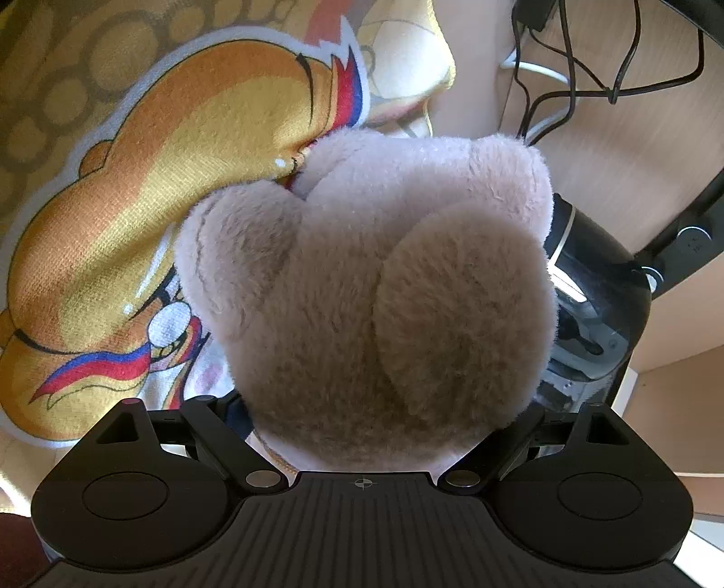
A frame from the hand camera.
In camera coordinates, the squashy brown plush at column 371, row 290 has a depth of 9.3 cm.
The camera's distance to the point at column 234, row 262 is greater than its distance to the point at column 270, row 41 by 2.5 cm.
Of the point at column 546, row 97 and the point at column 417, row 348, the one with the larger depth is the point at column 546, row 97.
